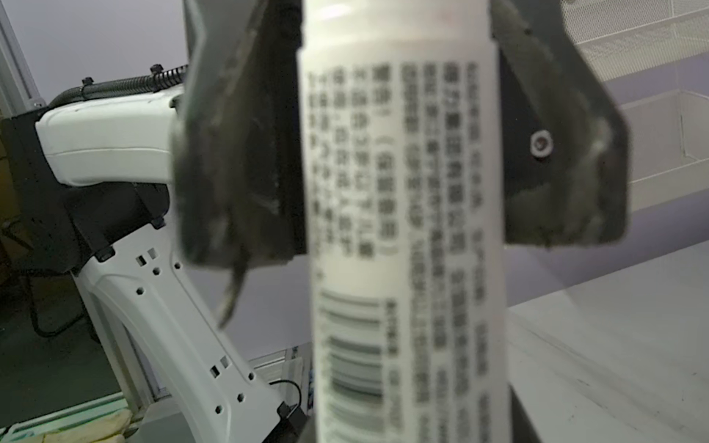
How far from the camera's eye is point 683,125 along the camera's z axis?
66.9cm

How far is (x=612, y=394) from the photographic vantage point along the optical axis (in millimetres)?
567

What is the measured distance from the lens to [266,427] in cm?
46.6

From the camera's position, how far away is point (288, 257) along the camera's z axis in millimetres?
98

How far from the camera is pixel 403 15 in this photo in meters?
0.052

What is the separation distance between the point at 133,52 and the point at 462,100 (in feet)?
2.303

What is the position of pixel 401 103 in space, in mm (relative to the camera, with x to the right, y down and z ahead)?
(5, -12, 52)

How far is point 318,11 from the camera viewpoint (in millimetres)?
57

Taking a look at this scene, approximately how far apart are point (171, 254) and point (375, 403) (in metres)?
0.435

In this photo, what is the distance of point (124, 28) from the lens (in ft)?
2.119

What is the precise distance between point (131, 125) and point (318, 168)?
0.314 meters

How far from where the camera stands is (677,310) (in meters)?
0.634

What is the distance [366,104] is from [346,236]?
0.046ft

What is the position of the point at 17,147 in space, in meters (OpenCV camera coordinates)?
(-0.247, -0.055, 0.395)

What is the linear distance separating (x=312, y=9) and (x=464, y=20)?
0.019 meters

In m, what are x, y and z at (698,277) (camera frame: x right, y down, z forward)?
(0.490, 0.074, 0.673)

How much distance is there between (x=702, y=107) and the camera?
0.622 metres

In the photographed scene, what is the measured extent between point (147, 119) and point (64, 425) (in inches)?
26.47
